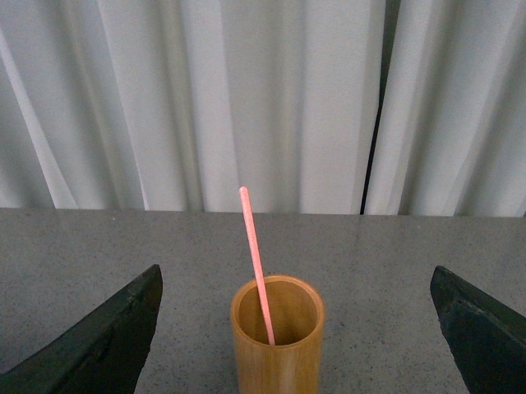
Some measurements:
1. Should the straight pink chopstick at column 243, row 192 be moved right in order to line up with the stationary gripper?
yes
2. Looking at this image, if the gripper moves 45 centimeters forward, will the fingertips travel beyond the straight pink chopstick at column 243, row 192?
yes
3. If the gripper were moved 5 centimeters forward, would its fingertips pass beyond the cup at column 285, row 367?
no
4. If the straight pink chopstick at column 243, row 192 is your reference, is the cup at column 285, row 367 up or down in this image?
down
